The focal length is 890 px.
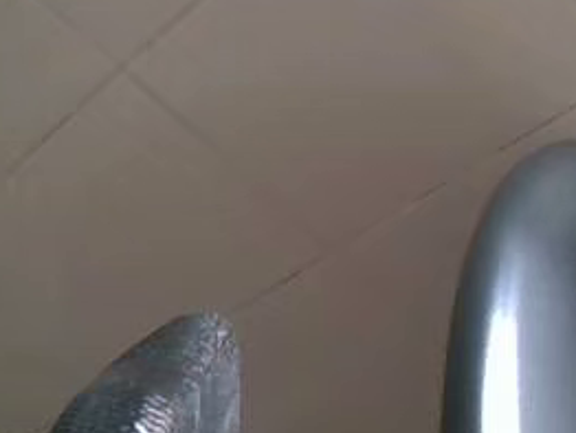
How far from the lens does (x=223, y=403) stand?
9.1cm

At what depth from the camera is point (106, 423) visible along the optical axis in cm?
7.0

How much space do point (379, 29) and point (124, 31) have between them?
151 mm

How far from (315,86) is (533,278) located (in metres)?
0.278

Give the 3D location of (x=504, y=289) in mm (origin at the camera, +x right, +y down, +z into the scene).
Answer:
(71, 24, 283)

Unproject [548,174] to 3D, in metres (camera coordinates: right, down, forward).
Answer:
(0.106, -0.017, 0.353)

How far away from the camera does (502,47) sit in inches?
20.27

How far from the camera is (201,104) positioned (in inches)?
22.22

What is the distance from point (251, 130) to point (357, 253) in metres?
0.120

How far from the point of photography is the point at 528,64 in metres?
0.519

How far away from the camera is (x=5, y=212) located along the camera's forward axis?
64.9 centimetres

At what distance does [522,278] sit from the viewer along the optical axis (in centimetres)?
29.0

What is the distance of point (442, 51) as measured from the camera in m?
0.521

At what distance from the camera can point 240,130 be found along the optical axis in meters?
0.573

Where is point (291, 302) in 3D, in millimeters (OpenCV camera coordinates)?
(3, 65, 664)
